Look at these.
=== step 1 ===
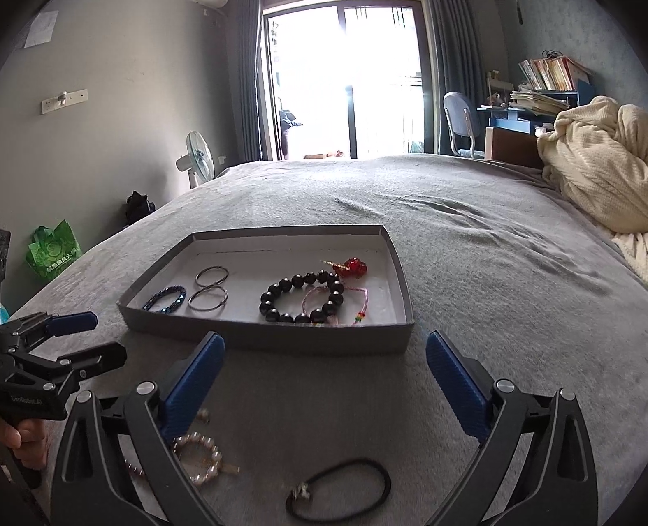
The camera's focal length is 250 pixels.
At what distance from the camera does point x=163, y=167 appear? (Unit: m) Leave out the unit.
1.53

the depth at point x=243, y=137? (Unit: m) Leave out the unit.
2.31

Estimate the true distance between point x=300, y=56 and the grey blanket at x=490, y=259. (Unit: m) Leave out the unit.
3.08

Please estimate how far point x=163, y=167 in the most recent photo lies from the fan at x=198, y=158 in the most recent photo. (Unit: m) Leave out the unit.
0.30

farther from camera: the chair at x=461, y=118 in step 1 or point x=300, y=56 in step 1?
point x=300, y=56 in step 1

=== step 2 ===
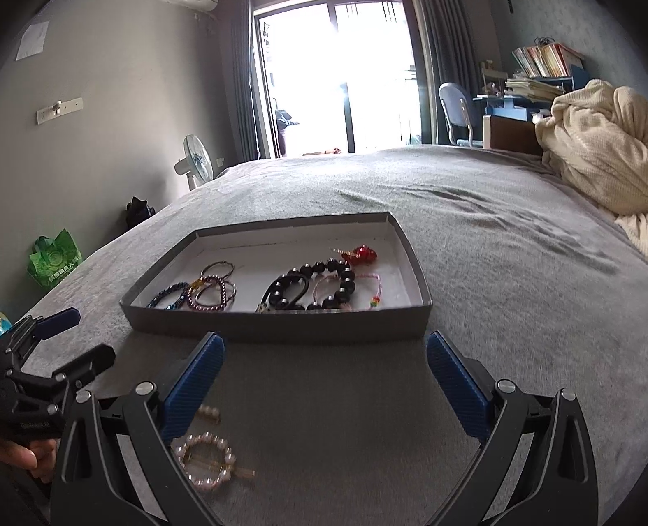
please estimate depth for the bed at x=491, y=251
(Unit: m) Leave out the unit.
0.28

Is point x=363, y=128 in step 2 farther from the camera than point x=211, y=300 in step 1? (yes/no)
yes

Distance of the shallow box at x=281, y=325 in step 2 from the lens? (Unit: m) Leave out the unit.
0.18

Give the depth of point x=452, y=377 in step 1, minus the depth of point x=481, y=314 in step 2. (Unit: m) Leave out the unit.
-0.11

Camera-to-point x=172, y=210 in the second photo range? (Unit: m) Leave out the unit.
0.62

